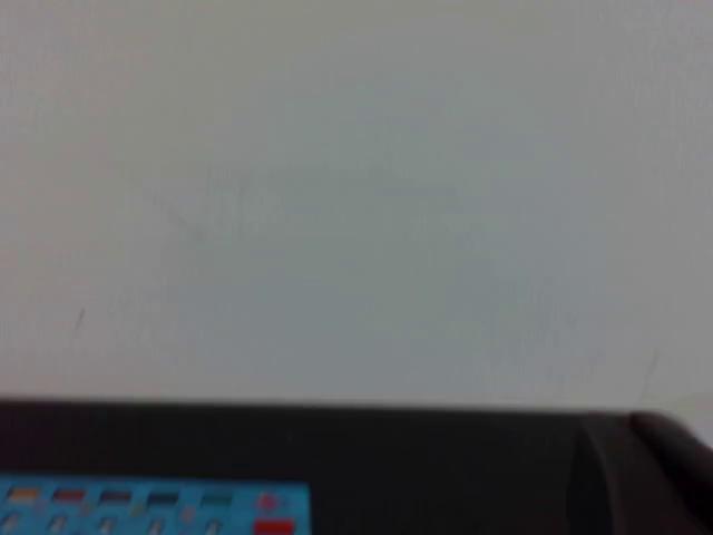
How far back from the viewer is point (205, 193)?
0.579 metres

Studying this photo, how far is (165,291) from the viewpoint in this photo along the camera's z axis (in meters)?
0.617

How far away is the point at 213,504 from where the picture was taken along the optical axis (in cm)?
54.1

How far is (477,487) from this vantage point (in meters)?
0.590

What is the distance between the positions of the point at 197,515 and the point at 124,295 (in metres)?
0.209

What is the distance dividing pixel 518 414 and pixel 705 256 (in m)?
0.232

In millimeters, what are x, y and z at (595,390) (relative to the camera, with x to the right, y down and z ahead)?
(253, 118, 692)

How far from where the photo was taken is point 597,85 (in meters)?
0.570

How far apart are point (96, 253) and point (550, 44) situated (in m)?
0.426

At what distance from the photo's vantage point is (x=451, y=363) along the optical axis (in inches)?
26.31

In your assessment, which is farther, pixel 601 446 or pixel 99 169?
pixel 99 169

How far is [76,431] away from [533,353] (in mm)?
434

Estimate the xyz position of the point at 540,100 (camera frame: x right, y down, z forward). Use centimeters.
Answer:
(16.3, -14.7, 57.0)

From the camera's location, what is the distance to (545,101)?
57.1 centimetres

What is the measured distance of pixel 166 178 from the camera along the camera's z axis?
573mm

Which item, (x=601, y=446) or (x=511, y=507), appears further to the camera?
(x=511, y=507)

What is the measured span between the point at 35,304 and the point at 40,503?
18.2 cm

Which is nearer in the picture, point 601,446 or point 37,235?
point 601,446

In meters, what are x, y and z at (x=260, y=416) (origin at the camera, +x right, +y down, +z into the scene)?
(-0.084, 0.135, 0.646)

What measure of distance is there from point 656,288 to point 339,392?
1.053 feet

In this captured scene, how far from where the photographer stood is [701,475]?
0.090 metres
